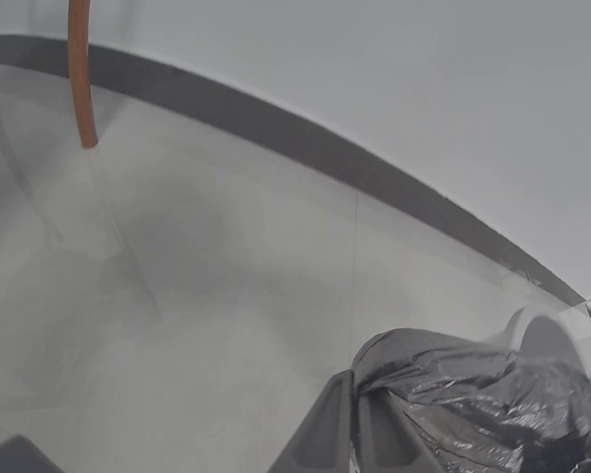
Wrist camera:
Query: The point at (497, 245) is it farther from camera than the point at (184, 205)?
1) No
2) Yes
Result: 2
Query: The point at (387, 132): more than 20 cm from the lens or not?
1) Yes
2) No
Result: 1
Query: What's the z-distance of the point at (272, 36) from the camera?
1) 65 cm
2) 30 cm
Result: 2
